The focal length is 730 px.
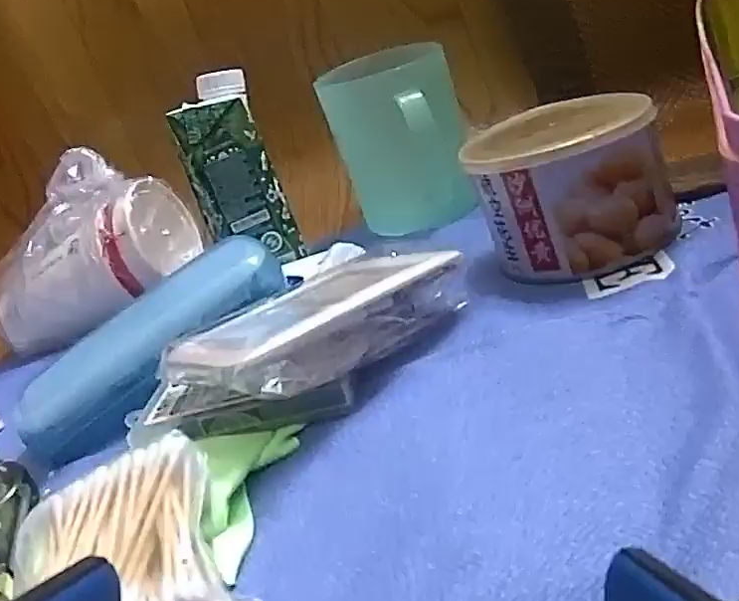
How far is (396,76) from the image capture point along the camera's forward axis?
393mm

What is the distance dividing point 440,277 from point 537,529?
13.0 cm

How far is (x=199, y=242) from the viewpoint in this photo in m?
0.535

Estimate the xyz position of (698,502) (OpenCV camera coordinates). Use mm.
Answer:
(76, 45, 154)

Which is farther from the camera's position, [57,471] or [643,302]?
[57,471]

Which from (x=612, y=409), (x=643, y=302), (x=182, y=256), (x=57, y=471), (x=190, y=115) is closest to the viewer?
(x=612, y=409)

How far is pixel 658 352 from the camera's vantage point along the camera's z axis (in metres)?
0.215

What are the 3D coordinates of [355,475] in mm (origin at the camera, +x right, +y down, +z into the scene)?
(-4, 53, 221)

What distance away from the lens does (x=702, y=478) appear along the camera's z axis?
0.160m

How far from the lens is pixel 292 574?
189 millimetres

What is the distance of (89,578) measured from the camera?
118 mm

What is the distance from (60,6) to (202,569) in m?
0.491

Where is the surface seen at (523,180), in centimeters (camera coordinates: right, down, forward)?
(5.8, -4.6, 27.6)

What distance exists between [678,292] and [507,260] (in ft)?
0.270

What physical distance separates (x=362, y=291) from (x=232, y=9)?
0.331 meters

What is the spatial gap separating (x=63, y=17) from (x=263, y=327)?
0.394 m

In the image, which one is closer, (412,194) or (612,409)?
(612,409)

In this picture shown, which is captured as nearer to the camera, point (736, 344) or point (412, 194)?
point (736, 344)

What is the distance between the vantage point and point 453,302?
0.958 ft

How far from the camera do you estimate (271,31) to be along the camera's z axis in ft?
1.663

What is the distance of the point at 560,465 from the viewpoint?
0.614 feet

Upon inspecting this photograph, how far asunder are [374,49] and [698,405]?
39.0 cm

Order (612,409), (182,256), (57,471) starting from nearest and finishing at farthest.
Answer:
1. (612,409)
2. (57,471)
3. (182,256)
